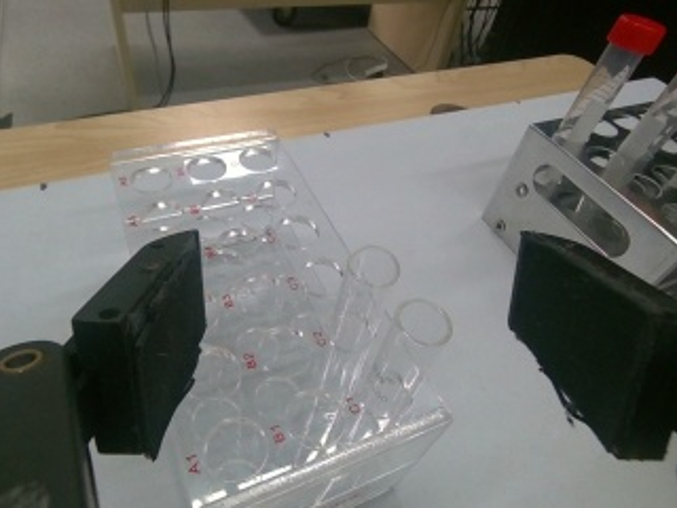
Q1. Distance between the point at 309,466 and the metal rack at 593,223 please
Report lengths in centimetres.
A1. 20.4 centimetres

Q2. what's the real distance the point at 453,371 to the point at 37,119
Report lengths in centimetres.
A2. 165.3 centimetres

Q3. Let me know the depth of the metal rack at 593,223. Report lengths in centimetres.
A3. 25.0 centimetres

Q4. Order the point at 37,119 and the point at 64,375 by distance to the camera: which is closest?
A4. the point at 64,375

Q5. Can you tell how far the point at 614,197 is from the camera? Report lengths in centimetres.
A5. 23.2 centimetres

